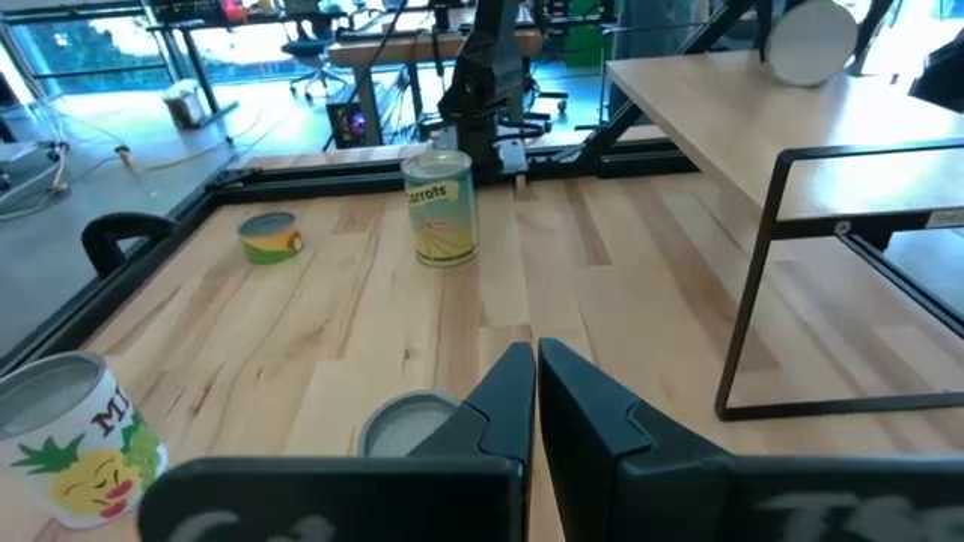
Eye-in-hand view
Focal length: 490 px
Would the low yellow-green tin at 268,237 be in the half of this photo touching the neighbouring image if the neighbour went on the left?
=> yes
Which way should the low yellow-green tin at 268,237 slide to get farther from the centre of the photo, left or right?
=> left
